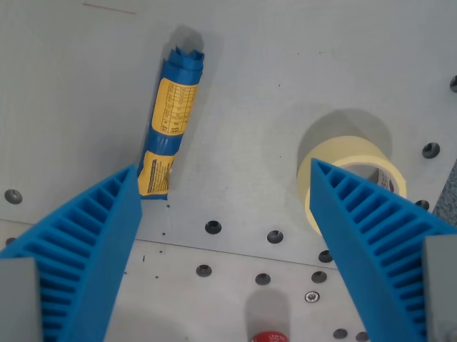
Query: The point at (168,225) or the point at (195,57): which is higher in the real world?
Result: the point at (195,57)
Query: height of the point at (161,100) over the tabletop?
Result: ~28 mm
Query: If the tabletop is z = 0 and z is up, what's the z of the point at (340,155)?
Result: ~38 mm
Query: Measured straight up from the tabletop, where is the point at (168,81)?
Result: ~32 mm
